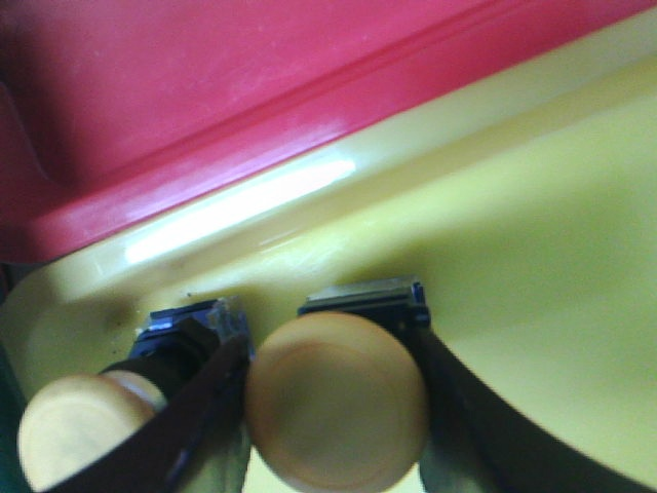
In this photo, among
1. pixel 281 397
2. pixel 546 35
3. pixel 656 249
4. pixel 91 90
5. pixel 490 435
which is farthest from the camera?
pixel 91 90

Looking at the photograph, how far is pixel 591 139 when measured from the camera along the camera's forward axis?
16.4 centimetres

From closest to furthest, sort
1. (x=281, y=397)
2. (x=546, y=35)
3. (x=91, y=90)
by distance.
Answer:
(x=281, y=397)
(x=546, y=35)
(x=91, y=90)

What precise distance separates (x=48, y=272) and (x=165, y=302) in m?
0.042

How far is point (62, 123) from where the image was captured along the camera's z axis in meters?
0.196

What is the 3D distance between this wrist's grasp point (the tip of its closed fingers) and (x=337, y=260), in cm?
7.2

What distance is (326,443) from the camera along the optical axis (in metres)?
0.098

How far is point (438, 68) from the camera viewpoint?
145 mm

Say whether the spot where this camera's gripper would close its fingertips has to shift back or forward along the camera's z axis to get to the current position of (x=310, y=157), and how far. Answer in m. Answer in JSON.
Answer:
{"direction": "forward", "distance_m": 0.034}

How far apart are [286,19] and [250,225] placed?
0.246 feet

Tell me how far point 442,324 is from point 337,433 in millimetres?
92

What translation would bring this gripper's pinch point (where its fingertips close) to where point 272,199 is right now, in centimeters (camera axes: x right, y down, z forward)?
(-1.9, -4.3, 3.8)

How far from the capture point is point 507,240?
0.173m

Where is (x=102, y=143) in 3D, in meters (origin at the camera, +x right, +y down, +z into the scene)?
(-0.085, -0.035, 0.194)

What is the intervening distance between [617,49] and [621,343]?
95 millimetres

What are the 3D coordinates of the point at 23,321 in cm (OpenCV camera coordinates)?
(-9.9, 2.8, 16.6)

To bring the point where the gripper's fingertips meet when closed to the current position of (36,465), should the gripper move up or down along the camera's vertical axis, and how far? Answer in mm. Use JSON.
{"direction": "down", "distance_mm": 25}

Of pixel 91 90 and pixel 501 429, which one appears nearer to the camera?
pixel 501 429

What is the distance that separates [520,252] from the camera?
6.80 inches

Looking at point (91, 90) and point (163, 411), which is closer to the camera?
point (163, 411)

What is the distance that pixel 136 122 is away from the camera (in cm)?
19.1

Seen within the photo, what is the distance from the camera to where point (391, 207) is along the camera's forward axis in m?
0.177

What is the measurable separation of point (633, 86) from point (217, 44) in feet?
0.448

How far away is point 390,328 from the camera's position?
13.0cm

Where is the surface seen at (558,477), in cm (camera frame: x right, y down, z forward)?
(2.8, 2.9, 6.1)

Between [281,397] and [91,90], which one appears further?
[91,90]

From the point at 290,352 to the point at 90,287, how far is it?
0.100 meters
